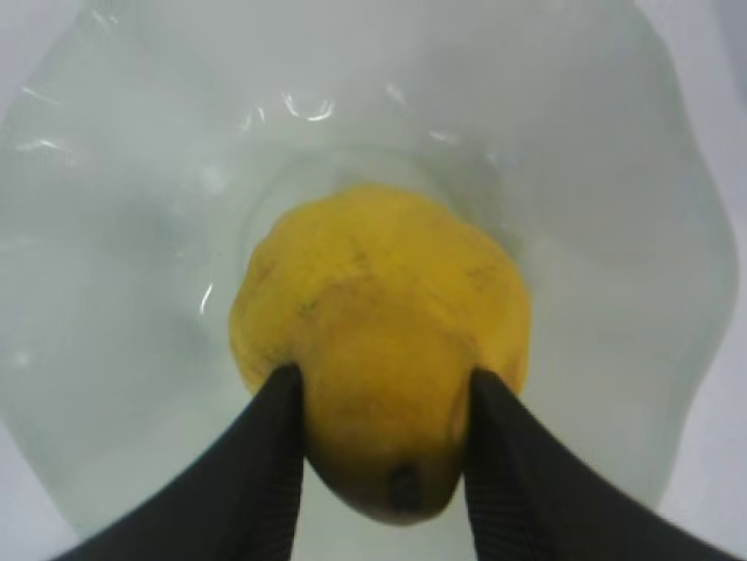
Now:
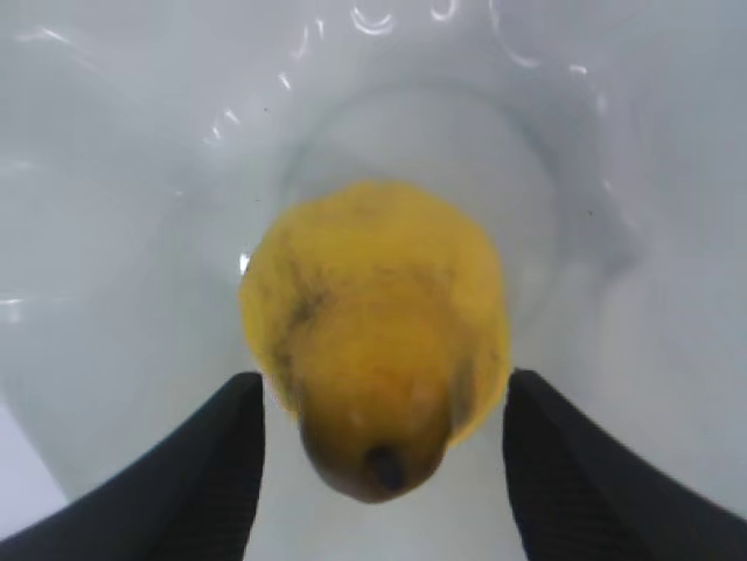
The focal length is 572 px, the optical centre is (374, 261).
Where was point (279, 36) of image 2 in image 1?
[226, 121]
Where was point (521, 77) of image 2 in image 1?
[429, 139]
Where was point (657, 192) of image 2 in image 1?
[547, 227]
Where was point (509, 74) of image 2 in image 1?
[419, 137]
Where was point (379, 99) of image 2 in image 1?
[314, 164]
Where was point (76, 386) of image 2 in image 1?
[74, 419]
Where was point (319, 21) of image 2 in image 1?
[258, 106]
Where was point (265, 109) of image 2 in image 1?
[220, 179]
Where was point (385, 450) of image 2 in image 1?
moved
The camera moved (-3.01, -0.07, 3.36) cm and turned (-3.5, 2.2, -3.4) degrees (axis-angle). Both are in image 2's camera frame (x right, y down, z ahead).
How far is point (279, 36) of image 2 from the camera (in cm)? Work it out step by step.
Same point in image 1: (226, 121)
Lens distortion: small
Without the rotation = (226, 121) rotated by (3.5, -2.2, 3.4) degrees = (209, 72)
Shift in x = 209 - 279 = -70 px
Pixels from centre = 209 - 374 = -165 px
Depth = (focal length × move right - pixels from centre × move ahead) / shift = (572 × (-3.01) - (-165) × 3.36) / (-70) = (-1721.72 - (-554.4)) / (-70) = -1167.32 / (-70) = 16.7 cm
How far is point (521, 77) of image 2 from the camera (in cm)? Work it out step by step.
Same point in image 1: (429, 139)
Lens distortion: small
Without the rotation = (429, 139) rotated by (3.5, -2.2, 3.4) degrees = (416, 105)
Shift in x = 416 - 521 = -105 px
Pixels from centre = 416 - 374 = 42 px
Depth = (focal length × move right - pixels from centre × move ahead) / shift = (572 × (-3.01) - 42 × 3.36) / (-105) = (-1721.72 - 141.12) / (-105) = -1862.84 / (-105) = 17.7 cm
